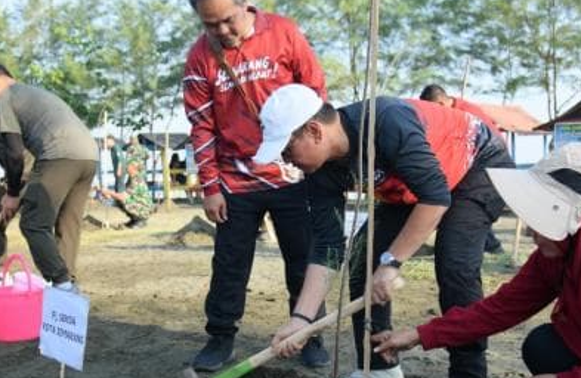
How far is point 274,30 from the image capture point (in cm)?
362

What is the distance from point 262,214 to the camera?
379 centimetres

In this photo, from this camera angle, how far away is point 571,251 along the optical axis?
2.28 meters

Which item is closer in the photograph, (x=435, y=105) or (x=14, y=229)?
(x=435, y=105)

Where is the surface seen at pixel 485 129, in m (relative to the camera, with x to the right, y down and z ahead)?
(0.84, -0.26, 3.17)

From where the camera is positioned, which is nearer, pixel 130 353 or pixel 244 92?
pixel 244 92

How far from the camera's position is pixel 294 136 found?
8.32 feet

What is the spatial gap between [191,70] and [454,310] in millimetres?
1833

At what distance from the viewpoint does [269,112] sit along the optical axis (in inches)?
99.7

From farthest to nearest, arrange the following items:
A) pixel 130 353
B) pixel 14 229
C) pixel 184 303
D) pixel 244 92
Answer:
pixel 14 229
pixel 184 303
pixel 130 353
pixel 244 92

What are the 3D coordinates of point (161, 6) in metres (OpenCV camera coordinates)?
(-4.53, -6.43, 25.80)

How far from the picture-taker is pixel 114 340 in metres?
4.57

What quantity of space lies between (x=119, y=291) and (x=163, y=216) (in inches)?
379

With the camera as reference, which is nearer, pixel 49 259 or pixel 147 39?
pixel 49 259

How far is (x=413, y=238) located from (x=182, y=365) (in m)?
1.81

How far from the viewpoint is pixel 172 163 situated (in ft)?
83.3

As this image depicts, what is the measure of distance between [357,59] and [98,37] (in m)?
8.89

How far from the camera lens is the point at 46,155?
4.85 metres

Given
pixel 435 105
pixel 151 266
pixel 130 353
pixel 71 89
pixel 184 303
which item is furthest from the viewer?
pixel 71 89

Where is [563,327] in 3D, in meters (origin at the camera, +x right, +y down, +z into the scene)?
(0.94, 0.48, 2.52)

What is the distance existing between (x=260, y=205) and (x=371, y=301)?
1.17m

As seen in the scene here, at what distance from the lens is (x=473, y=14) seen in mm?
24129

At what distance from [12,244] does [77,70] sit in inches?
564
